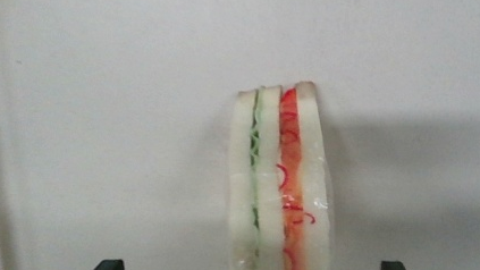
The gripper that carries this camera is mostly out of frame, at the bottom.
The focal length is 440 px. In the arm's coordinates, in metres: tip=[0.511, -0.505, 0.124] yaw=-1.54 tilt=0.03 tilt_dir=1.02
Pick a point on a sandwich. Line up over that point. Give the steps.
Sandwich: pixel (281, 225)
Where the gripper would land: (266, 217)
Error right in the picture ≈ 0.007 m
Error up in the picture ≈ -0.004 m
Picture right, in the arm's axes = (cos(yaw), sin(yaw)) = (cos(-1.54), sin(-1.54)) = (0.031, -1.000)
Picture up, in the arm's axes = (-sin(yaw), cos(yaw)) = (1.000, 0.031)
Move = error right × picture right + error up × picture up = 0.007 × (0.031, -1.000) + (-0.004) × (1.000, 0.031) = (-0.004, -0.007) m
Goal = tip + move = (0.511, -0.505) + (-0.004, -0.007) = (0.507, -0.512) m
Length of the move = √((-0.004)² + (-0.007)²) = 0.008 m
Already lined up (within 0.02 m)? 0.008 < 0.02, so yes
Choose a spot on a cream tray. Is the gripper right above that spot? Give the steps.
Cream tray: pixel (93, 87)
Where the gripper would land: (266, 217)
Error right in the picture ≈ -0.108 m
Error up in the picture ≈ 0.061 m
Picture right, in the arm's axes = (cos(yaw), sin(yaw)) = (cos(-1.54), sin(-1.54)) = (0.031, -1.000)
Picture up, in the arm's axes = (-sin(yaw), cos(yaw)) = (1.000, 0.031)
Move = error right × picture right + error up × picture up = -0.108 × (0.031, -1.000) + 0.061 × (1.000, 0.031) = (0.058, 0.110) m
Goal = tip + move = (0.511, -0.505) + (0.058, 0.110) = (0.569, -0.395) m
Length of the move = √(0.058² + 0.110²) = 0.124 m
Lined up (within 0.02 m)? 0.124 ≥ 0.02, so no
